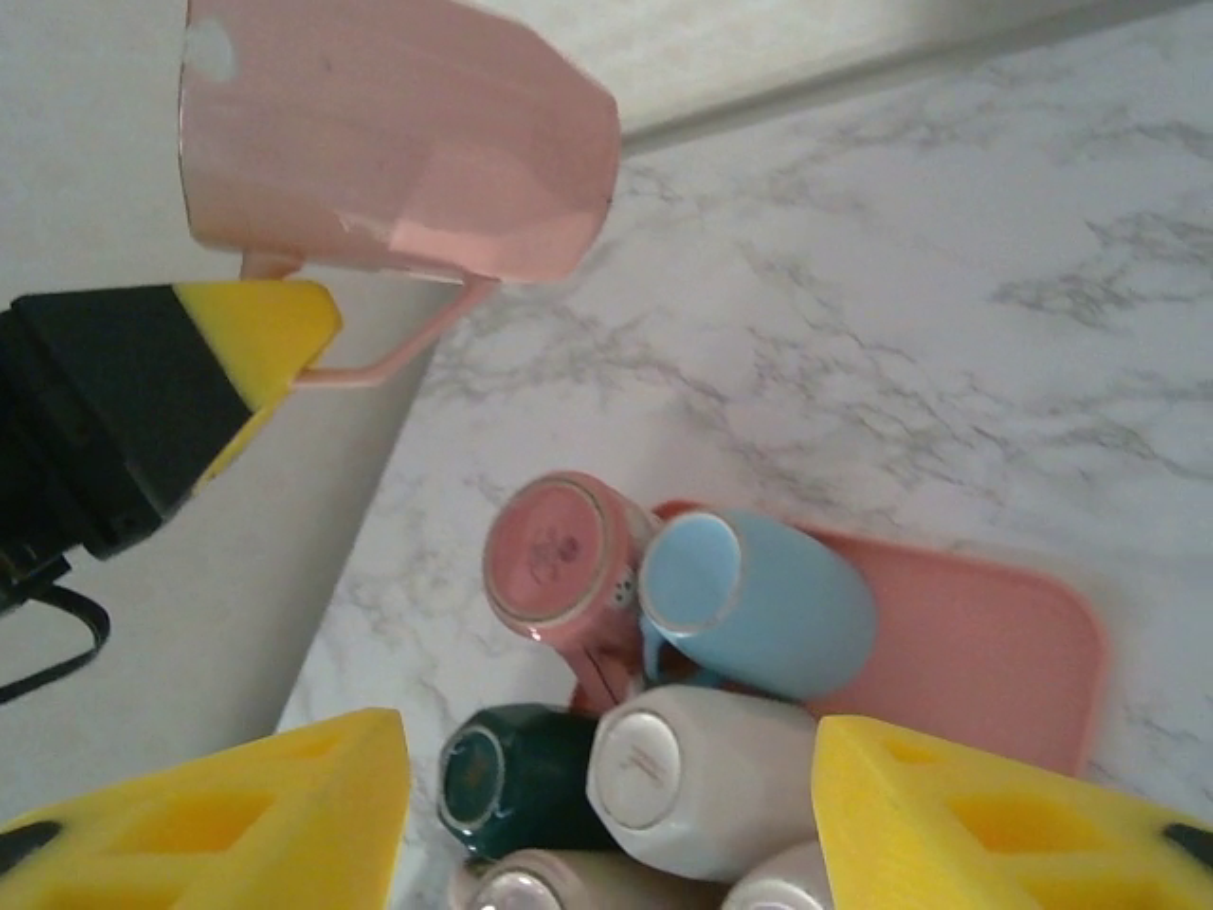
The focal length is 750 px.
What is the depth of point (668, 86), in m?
0.64
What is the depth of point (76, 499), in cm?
18.3
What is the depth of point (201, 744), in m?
0.71
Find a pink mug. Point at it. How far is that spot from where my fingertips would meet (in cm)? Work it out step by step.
Where the fingertips would meet: at (610, 749), depth: about 9.3 cm
Pink mug: at (398, 143), depth: about 18.5 cm
Forward = object depth - fingertip depth = 18.5 - 9.3 = 9.2 cm
Right of the fingertips: about -5.2 cm
Down from the fingertips: about -11.5 cm
Distance = sqrt(forward^2 + right^2 + down^2) = sqrt(9.2^2 + (-5.2)^2 + (-11.5)^2) = 15.6 cm
